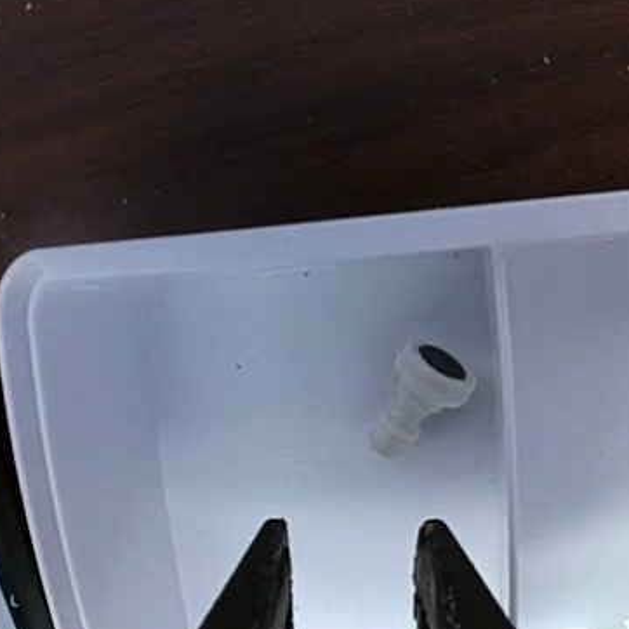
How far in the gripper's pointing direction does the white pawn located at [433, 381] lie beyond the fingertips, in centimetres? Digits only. 2.7
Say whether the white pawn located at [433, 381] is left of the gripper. no
